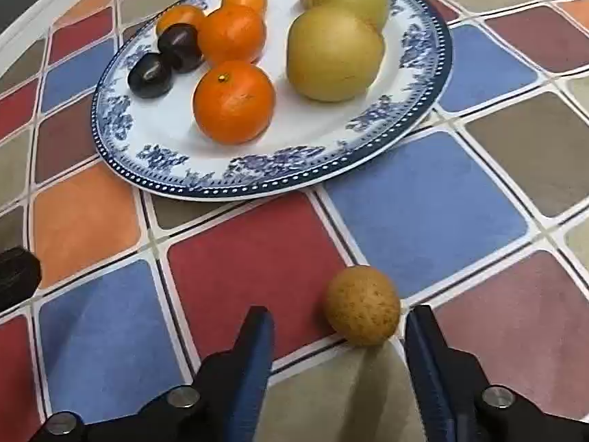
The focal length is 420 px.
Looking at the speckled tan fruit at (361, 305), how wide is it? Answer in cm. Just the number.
2.5
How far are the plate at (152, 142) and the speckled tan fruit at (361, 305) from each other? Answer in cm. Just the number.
14.1
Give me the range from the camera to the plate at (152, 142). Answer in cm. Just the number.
20.3
